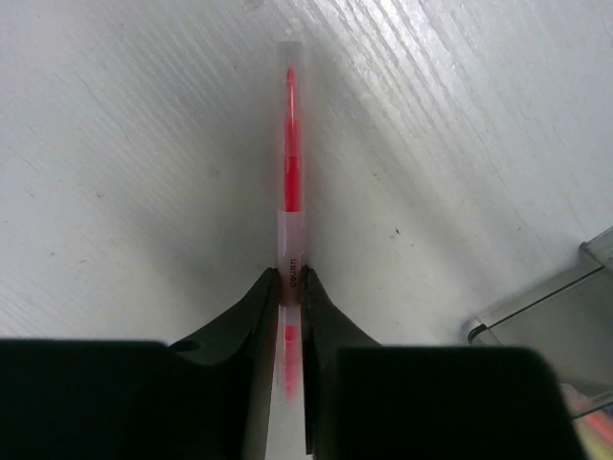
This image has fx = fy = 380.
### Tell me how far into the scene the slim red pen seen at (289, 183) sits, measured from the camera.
Approximately 5.2 in.

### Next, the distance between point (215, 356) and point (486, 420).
Approximately 1.8 in.

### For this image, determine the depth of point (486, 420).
Approximately 1.2 in.

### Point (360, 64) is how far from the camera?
Approximately 4.6 in.

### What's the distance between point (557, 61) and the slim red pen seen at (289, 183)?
Approximately 3.7 in.

